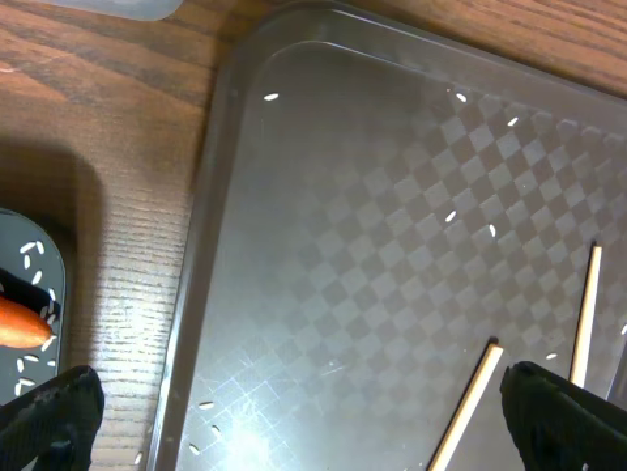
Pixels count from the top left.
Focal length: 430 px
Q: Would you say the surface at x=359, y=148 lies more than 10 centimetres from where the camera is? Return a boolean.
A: true
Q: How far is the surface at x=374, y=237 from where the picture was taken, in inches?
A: 8.9 inches
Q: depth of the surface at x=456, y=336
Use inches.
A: 9.7 inches
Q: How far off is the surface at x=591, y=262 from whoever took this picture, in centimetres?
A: 26.1 centimetres
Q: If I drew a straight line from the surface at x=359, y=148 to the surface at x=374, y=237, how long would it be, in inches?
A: 1.8 inches
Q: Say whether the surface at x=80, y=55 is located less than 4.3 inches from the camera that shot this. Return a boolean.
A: false
